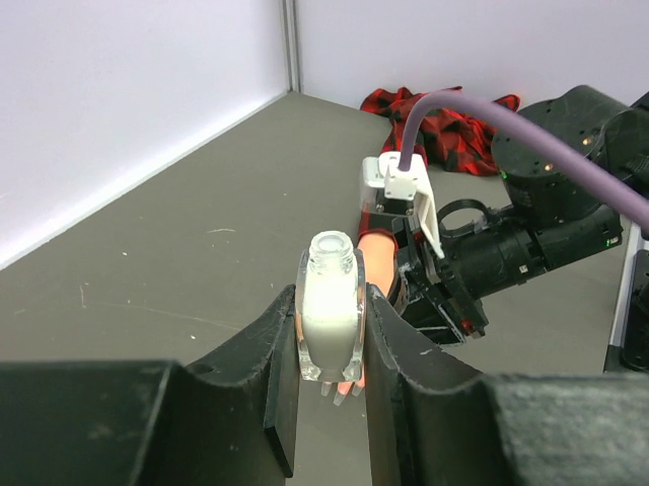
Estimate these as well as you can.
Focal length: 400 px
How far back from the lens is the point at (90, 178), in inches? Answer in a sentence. The point at (90, 178) sits 24.7 in from the camera.
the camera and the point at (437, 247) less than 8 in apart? Nope.
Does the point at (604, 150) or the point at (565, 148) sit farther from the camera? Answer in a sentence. Between the point at (604, 150) and the point at (565, 148), the more distant from the lens is the point at (604, 150).
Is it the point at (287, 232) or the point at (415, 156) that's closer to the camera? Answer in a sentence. Between the point at (415, 156) and the point at (287, 232), the nearer to the camera turns out to be the point at (415, 156).
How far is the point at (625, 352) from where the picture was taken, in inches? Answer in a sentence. From the viewpoint of this photo, the point at (625, 352) is 16.7 in away.
